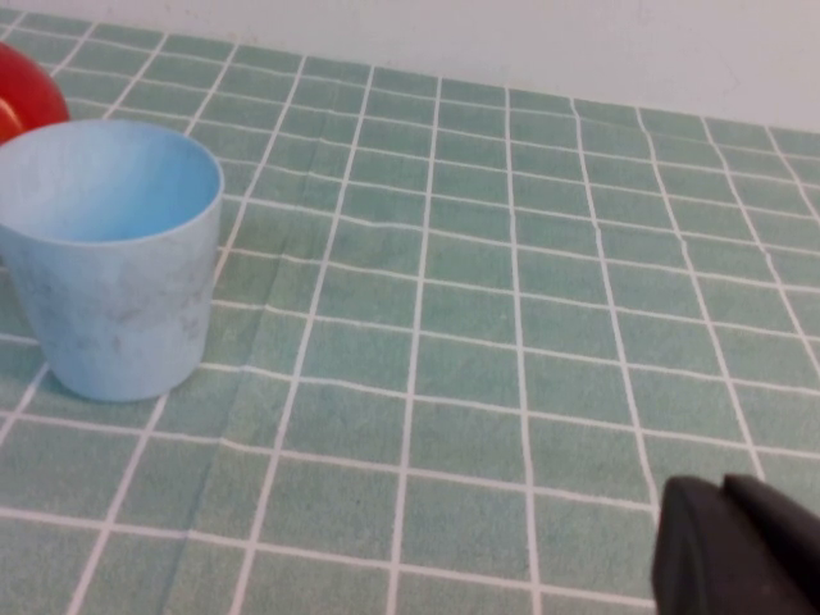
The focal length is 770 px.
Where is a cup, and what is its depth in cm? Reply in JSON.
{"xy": [113, 256], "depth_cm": 24.2}
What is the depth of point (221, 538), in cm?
26.0
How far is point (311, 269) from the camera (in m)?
0.376
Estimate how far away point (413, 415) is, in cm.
31.4
